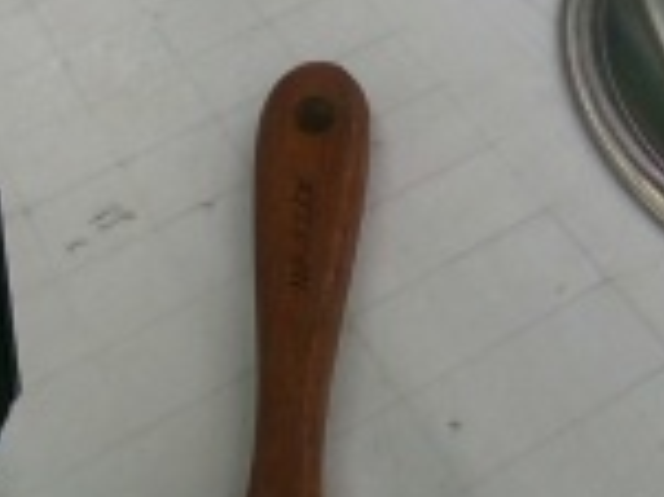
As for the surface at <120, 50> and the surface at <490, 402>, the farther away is the surface at <120, 50>.
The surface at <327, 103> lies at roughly 202 millimeters from the camera.
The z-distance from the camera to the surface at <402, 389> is 182 millimeters.
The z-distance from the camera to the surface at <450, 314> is 190 millimeters.
